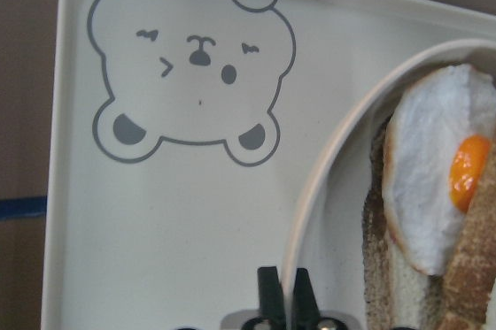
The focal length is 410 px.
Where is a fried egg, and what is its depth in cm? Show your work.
Location: (440, 127)
Endpoints: (399, 246), (464, 65)
Size in the image = √((464 - 399)² + (246 - 65)²) = 192 px
Real size ≈ 8.0 cm
Depth = focal length · real size / size in the image = 410 · 8.0 / 192 = 17.1 cm
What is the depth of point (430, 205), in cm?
17.0
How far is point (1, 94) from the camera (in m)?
0.20
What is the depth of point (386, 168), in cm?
17.0
